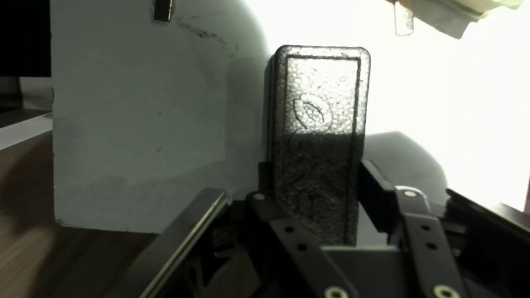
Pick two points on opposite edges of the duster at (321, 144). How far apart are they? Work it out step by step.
Actual span ~ 5.1 cm
Edge pixels: (267, 140), (362, 147)
Span in pixels = sqrt((362 - 267)**2 + (147 - 140)**2) = 95 px
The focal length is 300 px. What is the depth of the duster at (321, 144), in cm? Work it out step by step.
Distance from the camera = focal length * actual span / span in pixels = 300 * 5.1 / 95 = 16.1 cm
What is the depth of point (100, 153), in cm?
20.1
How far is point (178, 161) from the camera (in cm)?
19.7
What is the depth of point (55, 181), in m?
0.204
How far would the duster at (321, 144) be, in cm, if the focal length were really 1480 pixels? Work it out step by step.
Distance from the camera = focal length * actual span / span in pixels = 1480 * 5.1 / 95 = 79.5 cm
